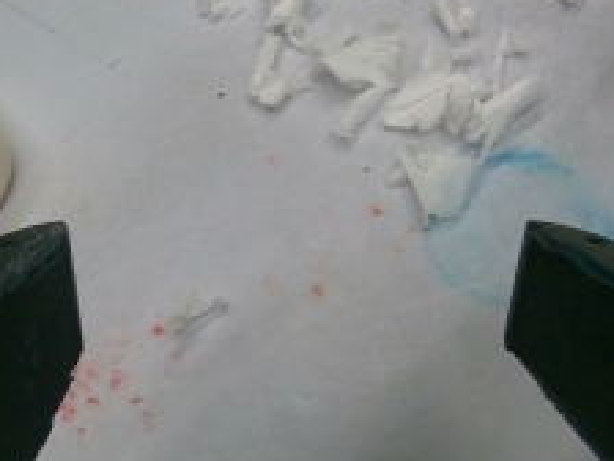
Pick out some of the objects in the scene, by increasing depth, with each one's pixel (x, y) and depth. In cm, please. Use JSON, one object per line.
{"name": "white crumpled paper piece", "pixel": [439, 182], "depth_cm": 16.4}
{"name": "white crumpled paper piece", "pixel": [486, 122], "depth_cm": 16.9}
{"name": "white crumpled paper piece", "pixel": [461, 94], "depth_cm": 17.4}
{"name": "white crumpled paper piece", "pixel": [420, 100], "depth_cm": 18.3}
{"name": "white crumpled paper piece", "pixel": [508, 45], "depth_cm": 18.6}
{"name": "white crumpled paper piece", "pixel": [357, 111], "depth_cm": 18.9}
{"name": "white crumpled paper piece", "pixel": [437, 56], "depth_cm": 19.2}
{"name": "white crumpled paper piece", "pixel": [365, 61], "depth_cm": 19.9}
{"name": "white crumpled paper piece", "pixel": [275, 89], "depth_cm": 20.7}
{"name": "white crumpled paper piece", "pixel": [322, 37], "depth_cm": 21.7}
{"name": "white crumpled paper piece", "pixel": [269, 48], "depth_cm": 22.1}

